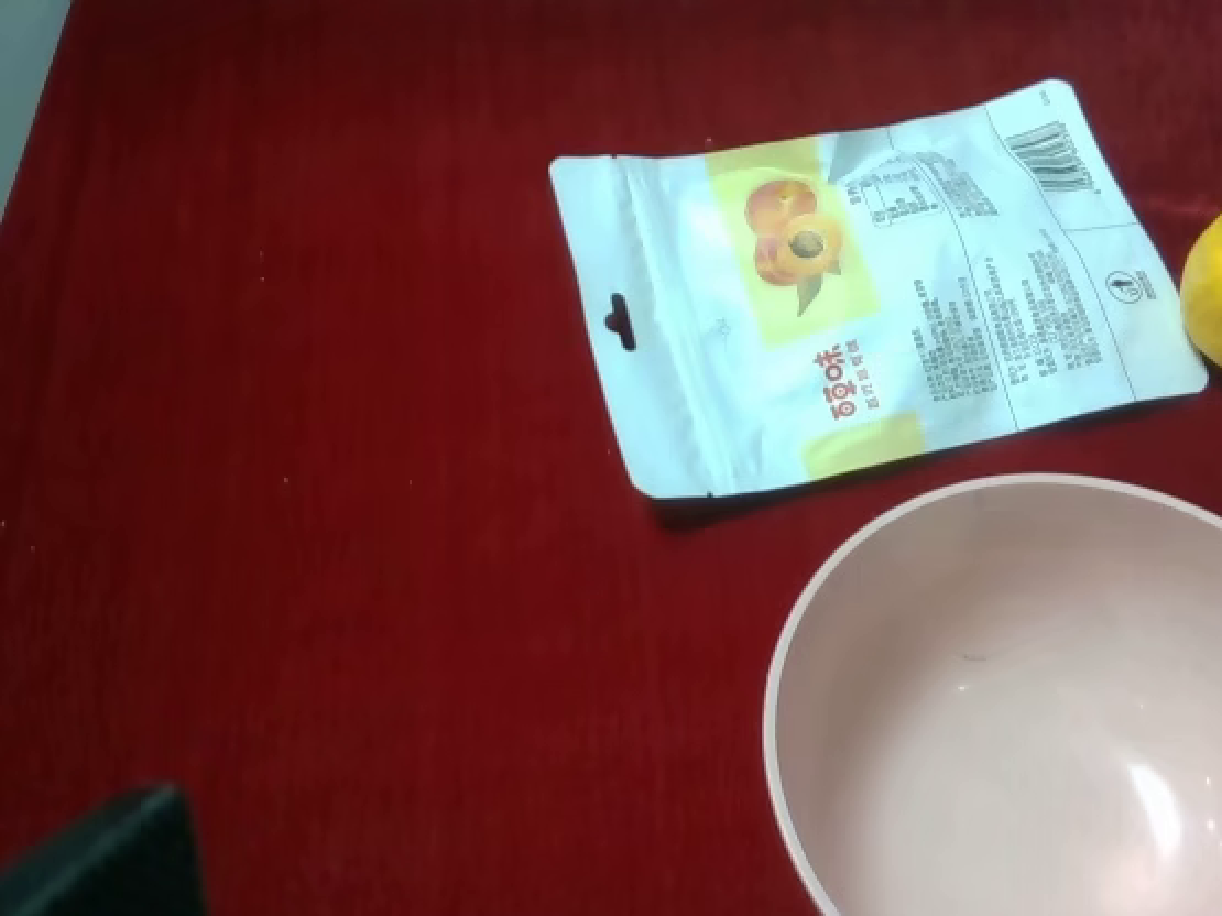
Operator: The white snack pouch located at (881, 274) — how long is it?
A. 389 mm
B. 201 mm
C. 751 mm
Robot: B
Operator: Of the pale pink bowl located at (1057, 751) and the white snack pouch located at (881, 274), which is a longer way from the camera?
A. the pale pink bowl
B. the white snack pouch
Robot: B
